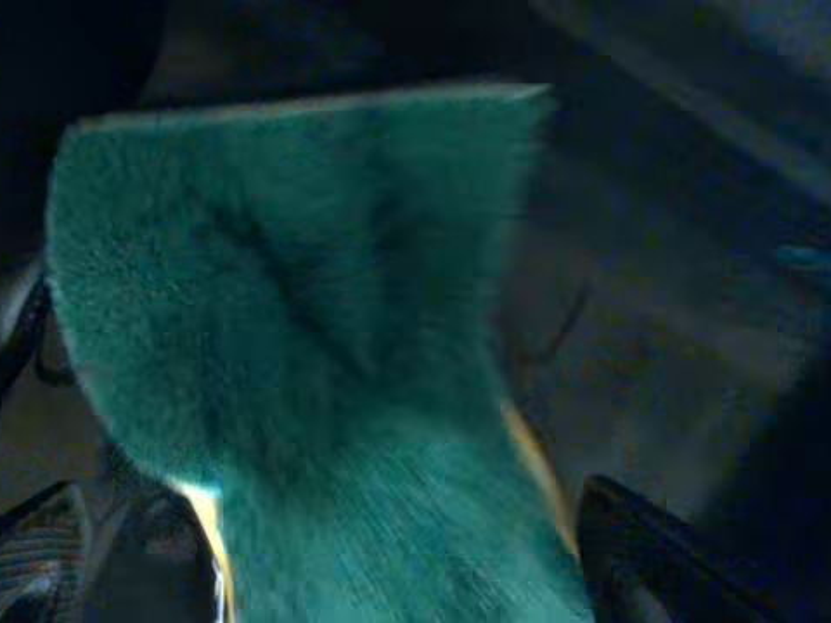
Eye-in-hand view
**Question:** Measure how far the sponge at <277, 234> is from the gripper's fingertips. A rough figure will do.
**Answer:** around 5 centimetres

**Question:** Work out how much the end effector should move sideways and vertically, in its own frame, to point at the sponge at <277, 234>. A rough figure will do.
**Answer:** left 1 centimetre / up 4 centimetres

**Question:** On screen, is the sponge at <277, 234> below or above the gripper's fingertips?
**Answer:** above

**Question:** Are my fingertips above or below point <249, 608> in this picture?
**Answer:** above

